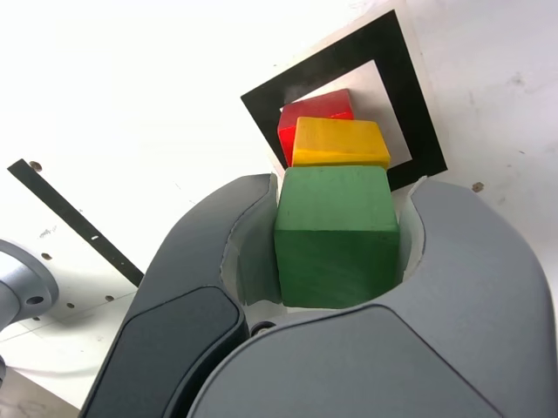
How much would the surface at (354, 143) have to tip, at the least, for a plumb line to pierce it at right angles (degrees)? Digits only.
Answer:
88
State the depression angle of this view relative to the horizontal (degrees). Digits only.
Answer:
55
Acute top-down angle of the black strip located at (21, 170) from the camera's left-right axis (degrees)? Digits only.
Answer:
59
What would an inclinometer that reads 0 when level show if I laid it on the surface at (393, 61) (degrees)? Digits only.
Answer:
0
